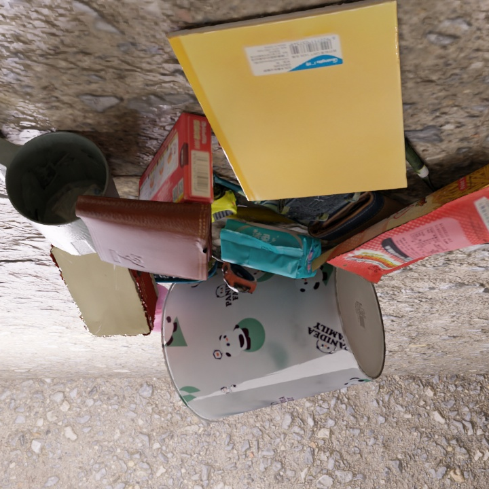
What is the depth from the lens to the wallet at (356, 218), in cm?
69.1
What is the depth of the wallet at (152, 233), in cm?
51.3
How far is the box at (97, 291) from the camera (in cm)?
72.5
